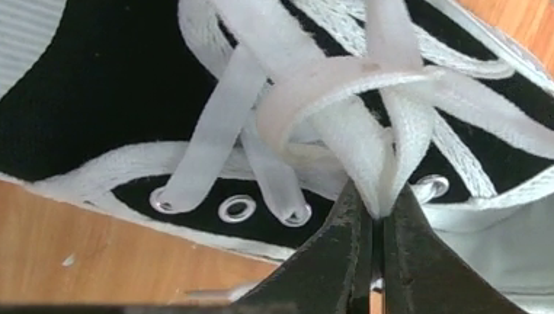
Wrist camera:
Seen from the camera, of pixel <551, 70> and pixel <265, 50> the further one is pixel <551, 70>.
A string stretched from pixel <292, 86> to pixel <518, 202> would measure 0.089 m.
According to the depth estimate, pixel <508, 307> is 0.072 m from the camera.
